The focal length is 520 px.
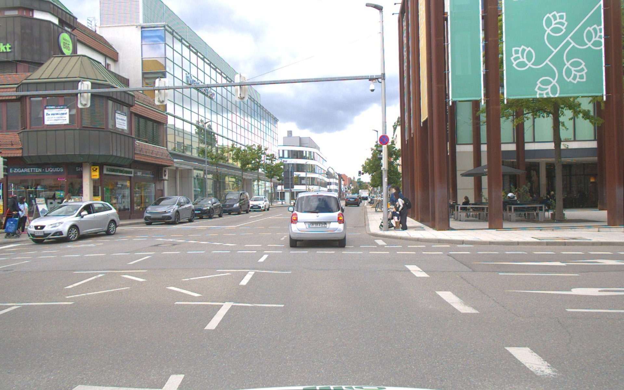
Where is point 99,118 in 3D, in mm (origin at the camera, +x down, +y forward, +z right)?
(-3910, 29529, -12223)

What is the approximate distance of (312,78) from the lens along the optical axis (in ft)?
67.5

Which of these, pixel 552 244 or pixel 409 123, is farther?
pixel 409 123

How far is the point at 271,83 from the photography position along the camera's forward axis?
818 inches

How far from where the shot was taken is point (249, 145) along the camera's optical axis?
61.9 meters

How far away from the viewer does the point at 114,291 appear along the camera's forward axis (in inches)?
332

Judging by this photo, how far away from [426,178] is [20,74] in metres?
28.4

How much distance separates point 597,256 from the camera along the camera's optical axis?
12.4 m

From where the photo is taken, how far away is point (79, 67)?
29716mm

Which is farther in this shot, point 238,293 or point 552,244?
point 552,244

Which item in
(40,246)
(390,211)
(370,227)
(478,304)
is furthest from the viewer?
(370,227)

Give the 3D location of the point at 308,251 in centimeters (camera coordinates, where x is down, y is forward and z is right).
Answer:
(151, 1392, -23)

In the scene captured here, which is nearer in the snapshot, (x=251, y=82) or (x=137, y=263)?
(x=137, y=263)

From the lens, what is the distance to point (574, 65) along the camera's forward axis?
63.7 ft

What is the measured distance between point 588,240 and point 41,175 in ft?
92.5

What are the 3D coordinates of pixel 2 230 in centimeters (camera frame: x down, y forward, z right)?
(173, 2475, -1485)

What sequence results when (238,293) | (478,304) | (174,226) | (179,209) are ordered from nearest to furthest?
(478,304) → (238,293) → (174,226) → (179,209)

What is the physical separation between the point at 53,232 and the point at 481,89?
1669cm

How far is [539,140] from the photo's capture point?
3609 centimetres

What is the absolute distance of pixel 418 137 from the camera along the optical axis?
84.1ft

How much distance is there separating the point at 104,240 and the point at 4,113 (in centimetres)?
1551

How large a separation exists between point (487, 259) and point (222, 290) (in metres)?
6.53

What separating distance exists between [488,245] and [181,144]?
41.8 meters
